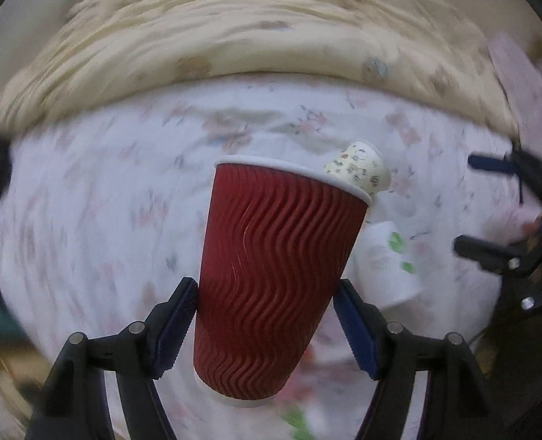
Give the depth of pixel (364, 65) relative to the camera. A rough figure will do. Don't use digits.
two hundred seventy-one millimetres
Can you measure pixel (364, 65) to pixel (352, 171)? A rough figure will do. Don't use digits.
two hundred five millimetres
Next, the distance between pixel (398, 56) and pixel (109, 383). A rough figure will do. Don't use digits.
six hundred forty-seven millimetres
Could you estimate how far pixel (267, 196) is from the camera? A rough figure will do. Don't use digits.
eighty-two millimetres
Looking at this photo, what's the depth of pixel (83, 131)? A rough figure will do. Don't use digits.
two hundred eighty-four millimetres
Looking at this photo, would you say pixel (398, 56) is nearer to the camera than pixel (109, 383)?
no
